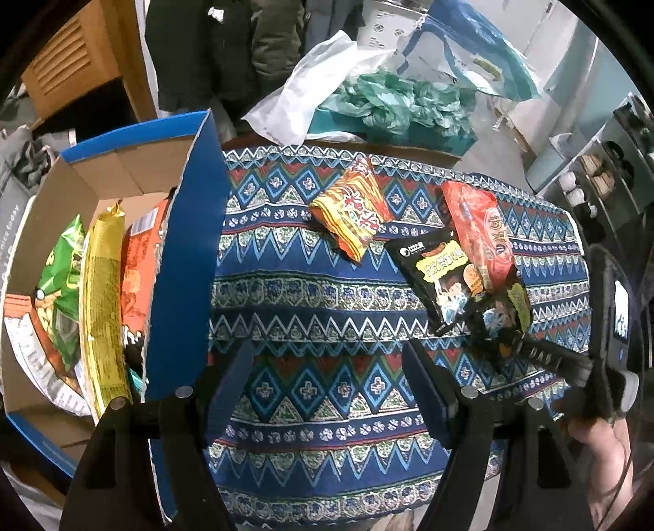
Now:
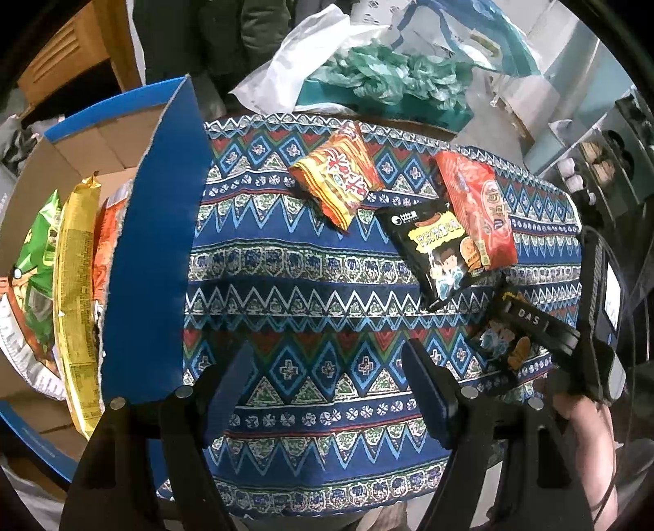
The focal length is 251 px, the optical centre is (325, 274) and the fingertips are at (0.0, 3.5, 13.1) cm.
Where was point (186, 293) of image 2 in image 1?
[210, 319]
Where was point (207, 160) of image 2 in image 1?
[226, 190]
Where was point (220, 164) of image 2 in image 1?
[238, 195]
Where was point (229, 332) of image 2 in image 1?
[254, 357]
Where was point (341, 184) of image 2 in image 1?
[356, 220]
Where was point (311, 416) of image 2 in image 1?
[328, 432]
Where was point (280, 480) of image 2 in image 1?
[298, 491]
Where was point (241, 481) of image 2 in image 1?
[262, 492]
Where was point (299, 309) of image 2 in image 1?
[318, 335]
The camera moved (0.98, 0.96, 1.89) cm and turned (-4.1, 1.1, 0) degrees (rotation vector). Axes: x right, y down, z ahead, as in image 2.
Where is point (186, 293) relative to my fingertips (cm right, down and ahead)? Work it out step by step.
Match in image 1: (210, 319)
Lens distortion: too large to triangulate
Depth ≈ 19.5 cm
Right of the camera ≈ -12.2 cm
Down from the camera ≈ 1.7 cm
From the fingertips = (right, down, depth) - fingertips = (-12.2, 1.7, 19.5) - (0.0, 3.5, 13.1) = (-12.2, -1.8, 6.4) cm
Would the fingertips close on that exact spot? no
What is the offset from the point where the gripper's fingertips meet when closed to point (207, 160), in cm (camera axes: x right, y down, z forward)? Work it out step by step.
Match in image 1: (226, 190)
Lens distortion: too large to triangulate
Depth ≈ 22.1 cm
Right of the camera ≈ -12.3 cm
Down from the camera ≈ -11.9 cm
From the fingertips = (right, down, depth) - fingertips = (-12.3, -11.9, 22.1) - (0.0, 3.5, 13.1) = (-12.3, -15.4, 9.0) cm
Would the fingertips close on that exact spot? no
